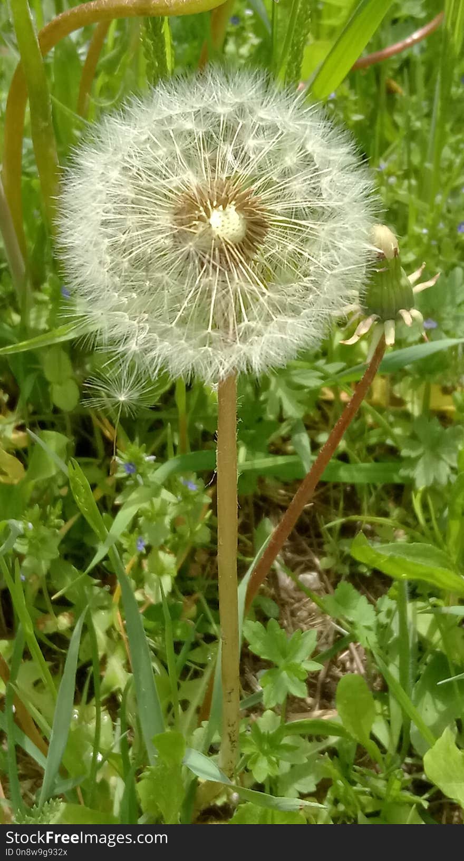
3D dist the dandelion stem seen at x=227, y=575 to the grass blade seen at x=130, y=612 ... 2.0 cm.
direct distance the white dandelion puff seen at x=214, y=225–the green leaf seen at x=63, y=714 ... 8.5 cm.
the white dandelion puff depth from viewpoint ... 17.4 cm.
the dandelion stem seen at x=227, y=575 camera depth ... 17.3 cm.
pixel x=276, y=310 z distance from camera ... 17.4 cm.
